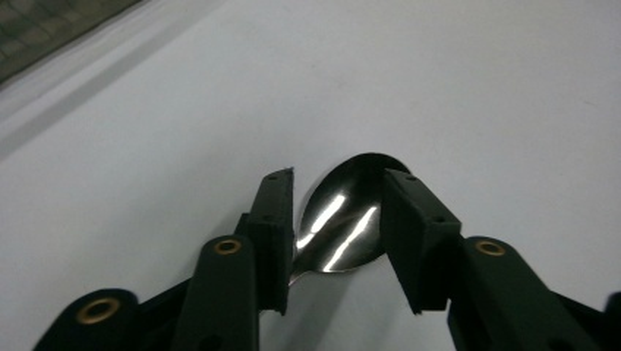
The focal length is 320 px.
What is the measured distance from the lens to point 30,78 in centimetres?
14.8

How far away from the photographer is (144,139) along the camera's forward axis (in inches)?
5.49

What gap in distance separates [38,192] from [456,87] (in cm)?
19.9

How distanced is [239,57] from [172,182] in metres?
0.075

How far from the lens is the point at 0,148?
0.432ft

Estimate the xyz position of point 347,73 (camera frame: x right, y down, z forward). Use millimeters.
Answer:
(20, -53, 167)

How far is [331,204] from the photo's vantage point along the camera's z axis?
0.392 ft

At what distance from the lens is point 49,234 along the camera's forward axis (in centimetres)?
11.8

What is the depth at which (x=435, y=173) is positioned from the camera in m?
0.145

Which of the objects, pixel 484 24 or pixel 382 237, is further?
pixel 484 24

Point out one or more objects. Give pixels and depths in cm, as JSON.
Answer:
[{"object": "spoon", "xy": [344, 212], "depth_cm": 11.7}]

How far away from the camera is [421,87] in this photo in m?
0.168

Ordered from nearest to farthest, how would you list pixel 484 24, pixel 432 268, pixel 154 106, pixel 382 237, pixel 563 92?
pixel 432 268 → pixel 382 237 → pixel 154 106 → pixel 563 92 → pixel 484 24

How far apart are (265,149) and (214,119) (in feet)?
0.095

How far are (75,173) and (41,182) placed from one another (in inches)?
0.49

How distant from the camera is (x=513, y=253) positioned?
0.065 metres

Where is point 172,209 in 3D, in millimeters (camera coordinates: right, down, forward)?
(-55, 14, 127)

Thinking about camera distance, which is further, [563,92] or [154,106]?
[563,92]
